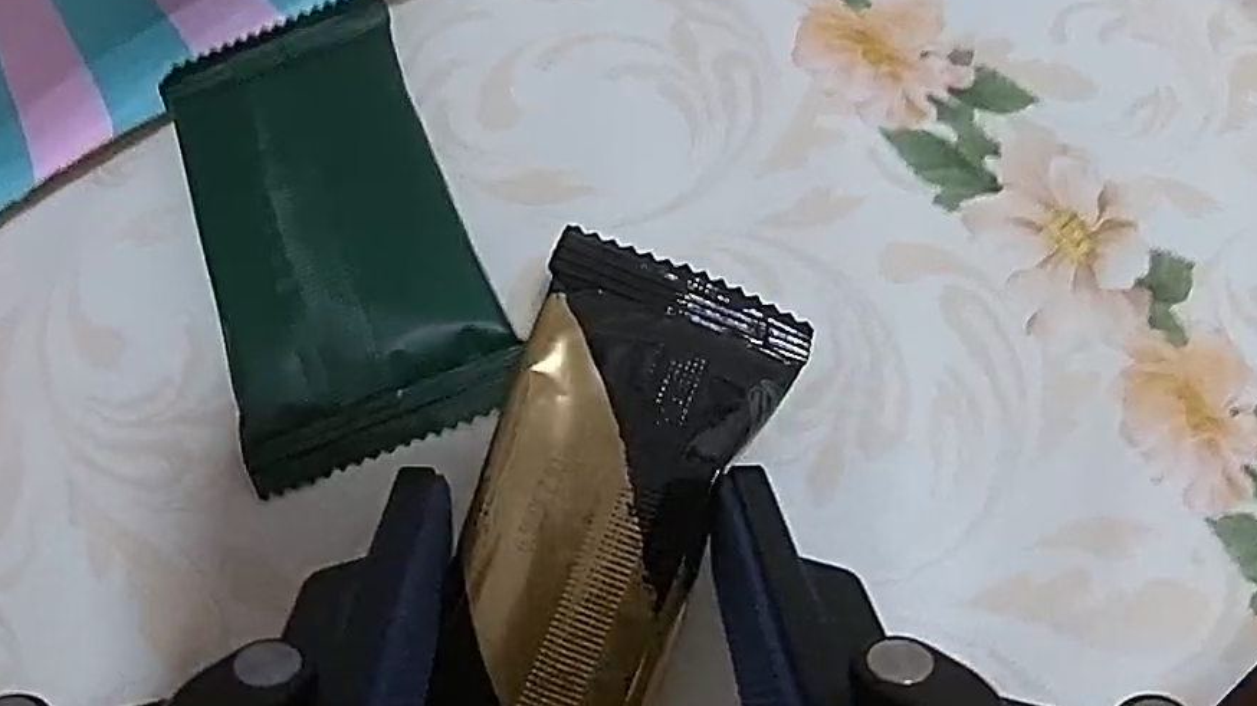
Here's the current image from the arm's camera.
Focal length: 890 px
Project the centers of the black-and-gold snack packet seen at (647, 371) and the dark green packet seen at (368, 332) onto the image's horizontal axis. Which end of the resulting interval, left or right, comes from the black-and-gold snack packet seen at (647, 371)?
Answer: right
Would moving the dark green packet seen at (368, 332) a bit to the right, as the camera sees it, bring it sideways closer to the black-and-gold snack packet seen at (647, 371)?
Answer: yes
